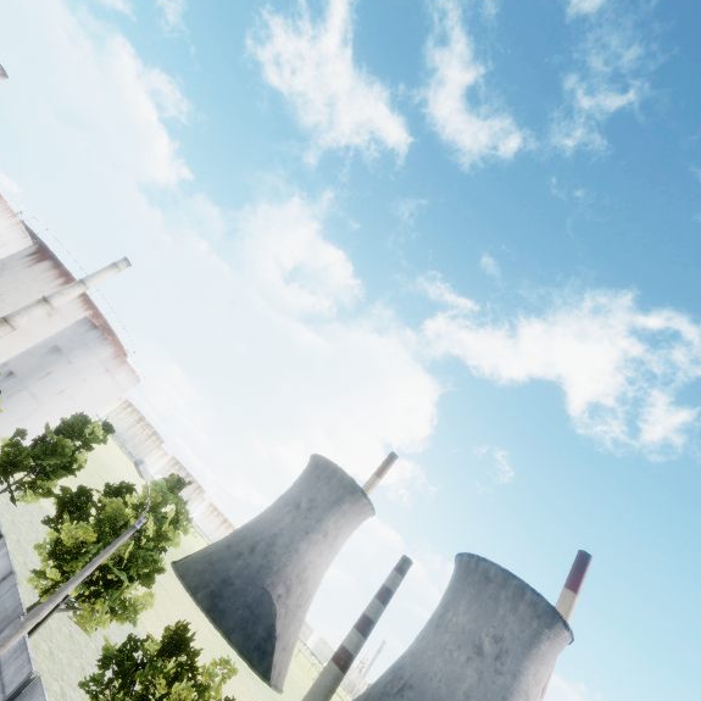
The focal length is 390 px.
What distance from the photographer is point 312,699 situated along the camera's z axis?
81498mm

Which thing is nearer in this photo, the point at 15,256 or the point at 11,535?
the point at 11,535

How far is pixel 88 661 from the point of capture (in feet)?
88.2

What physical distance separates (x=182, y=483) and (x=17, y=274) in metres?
82.4

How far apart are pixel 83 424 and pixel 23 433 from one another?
3.41 meters

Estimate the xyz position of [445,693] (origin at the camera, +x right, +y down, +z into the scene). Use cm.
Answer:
(1568, 5711, 6790)

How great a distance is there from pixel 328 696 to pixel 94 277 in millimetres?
91399

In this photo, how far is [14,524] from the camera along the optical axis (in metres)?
33.1

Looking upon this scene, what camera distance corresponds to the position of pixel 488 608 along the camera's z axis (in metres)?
76.7

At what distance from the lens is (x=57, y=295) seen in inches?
1956

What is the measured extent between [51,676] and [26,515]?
20968mm

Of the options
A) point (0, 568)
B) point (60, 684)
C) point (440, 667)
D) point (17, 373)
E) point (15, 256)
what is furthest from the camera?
point (15, 256)

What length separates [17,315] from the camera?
47.1 metres

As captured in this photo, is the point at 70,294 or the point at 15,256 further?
the point at 15,256

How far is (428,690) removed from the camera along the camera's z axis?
68639 millimetres

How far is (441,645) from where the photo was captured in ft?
244

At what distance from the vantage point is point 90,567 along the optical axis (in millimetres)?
14961

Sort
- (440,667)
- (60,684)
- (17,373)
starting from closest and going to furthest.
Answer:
(60,684) < (17,373) < (440,667)

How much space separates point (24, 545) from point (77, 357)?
28766mm

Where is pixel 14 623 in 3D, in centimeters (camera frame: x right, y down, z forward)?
(-1307, 1052, 1510)

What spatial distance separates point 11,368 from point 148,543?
47.8 meters

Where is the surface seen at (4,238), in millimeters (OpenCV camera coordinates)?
(-41529, -13524, 44988)
